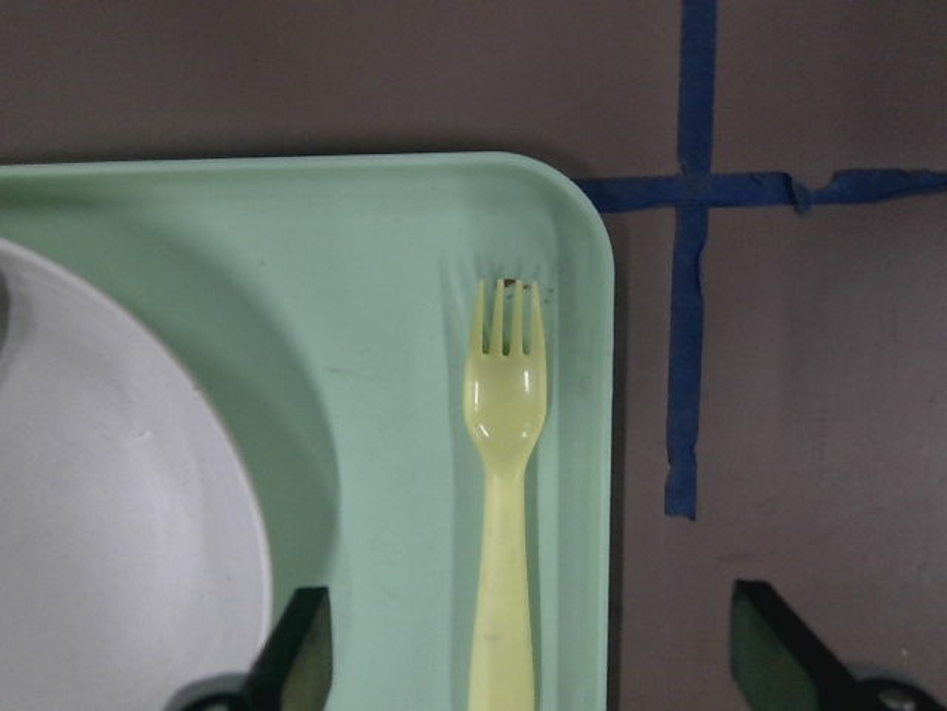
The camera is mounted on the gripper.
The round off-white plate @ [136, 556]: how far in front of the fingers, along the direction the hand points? roughly 2 inches
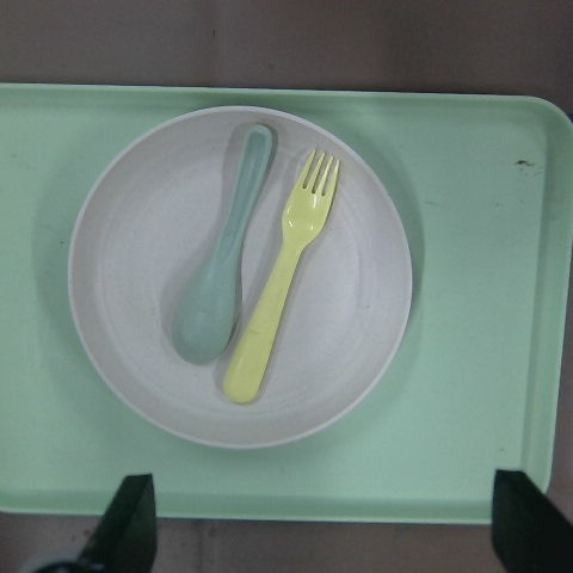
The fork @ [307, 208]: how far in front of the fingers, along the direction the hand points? roughly 7 inches
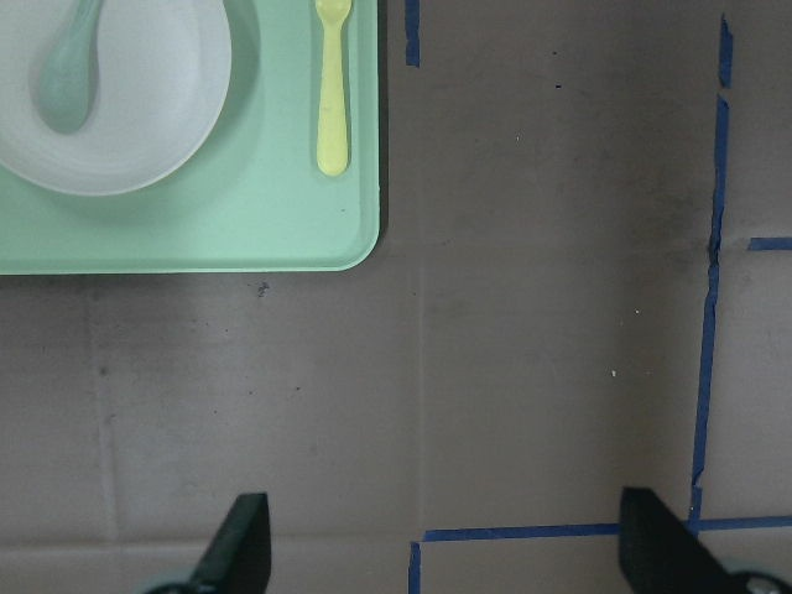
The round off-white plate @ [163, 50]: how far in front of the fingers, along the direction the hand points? roughly 10 inches
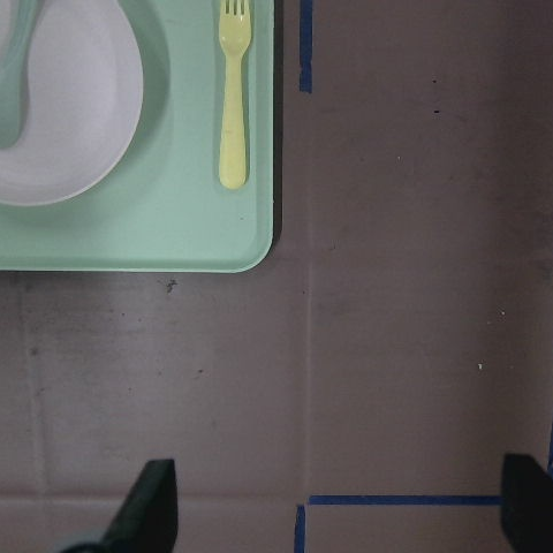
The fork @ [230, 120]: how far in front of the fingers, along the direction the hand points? roughly 11 inches
